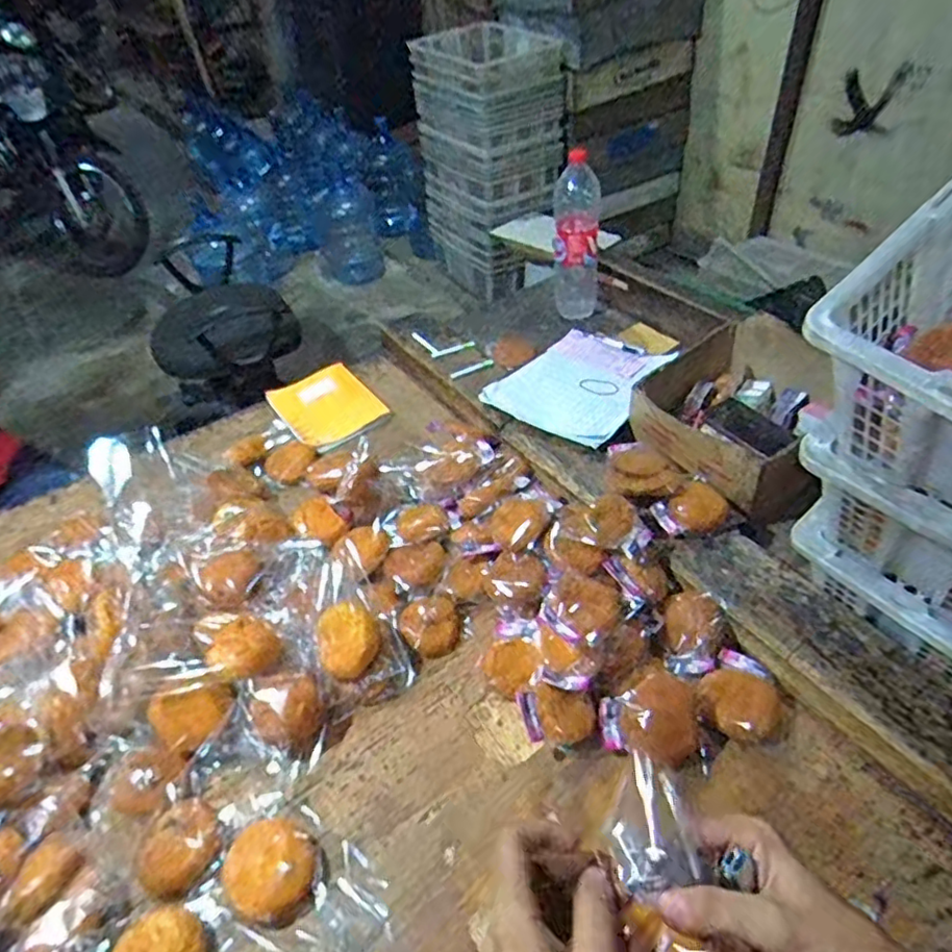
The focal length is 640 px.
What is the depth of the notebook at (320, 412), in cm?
117.8
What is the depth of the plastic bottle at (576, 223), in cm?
128.1
